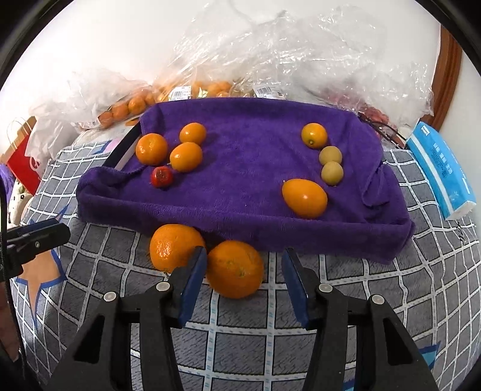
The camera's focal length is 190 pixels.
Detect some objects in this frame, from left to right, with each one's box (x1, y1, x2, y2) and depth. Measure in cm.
purple towel: [77, 98, 414, 263], 22.2 cm
large orange fruit: [98, 111, 114, 128], 28.3 cm
large orange fruit: [111, 102, 129, 122], 29.7 cm
large orange fruit: [128, 95, 146, 115], 30.9 cm
large orange fruit: [135, 133, 168, 166], 18.8 cm
large orange fruit: [144, 92, 155, 106], 32.3 cm
large orange fruit: [149, 224, 205, 273], 11.2 cm
red fruit: [150, 166, 174, 188], 17.3 cm
large orange fruit: [170, 142, 203, 173], 18.2 cm
large orange fruit: [179, 122, 206, 146], 20.8 cm
large orange fruit: [206, 241, 264, 299], 11.3 cm
large orange fruit: [207, 83, 223, 97], 28.6 cm
large orange fruit: [217, 81, 232, 92], 29.6 cm
large orange fruit: [282, 179, 328, 219], 14.6 cm
large orange fruit: [301, 123, 328, 149], 20.1 cm

